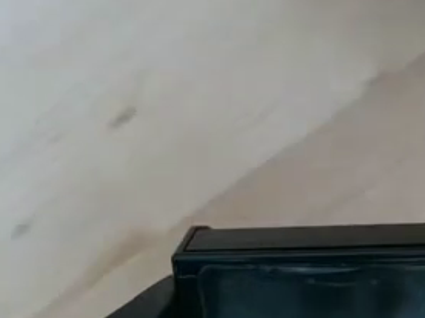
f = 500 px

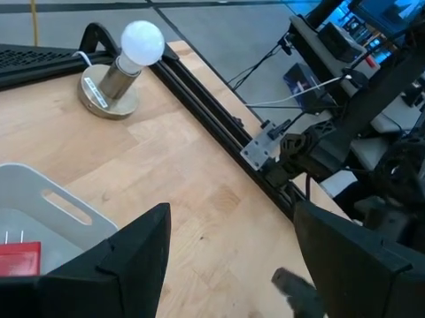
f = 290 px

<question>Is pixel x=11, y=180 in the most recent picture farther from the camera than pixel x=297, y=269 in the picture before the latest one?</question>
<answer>yes</answer>
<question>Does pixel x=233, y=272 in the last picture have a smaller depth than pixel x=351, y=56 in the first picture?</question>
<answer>no</answer>
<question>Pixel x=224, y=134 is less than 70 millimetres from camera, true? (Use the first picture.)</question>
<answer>no</answer>
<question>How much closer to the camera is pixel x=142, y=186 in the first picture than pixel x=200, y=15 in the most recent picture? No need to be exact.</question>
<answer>2806 millimetres</answer>
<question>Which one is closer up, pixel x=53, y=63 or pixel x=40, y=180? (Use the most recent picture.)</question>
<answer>pixel x=40, y=180</answer>
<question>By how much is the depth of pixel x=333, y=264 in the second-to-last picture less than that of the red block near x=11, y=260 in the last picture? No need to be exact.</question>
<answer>174 millimetres</answer>
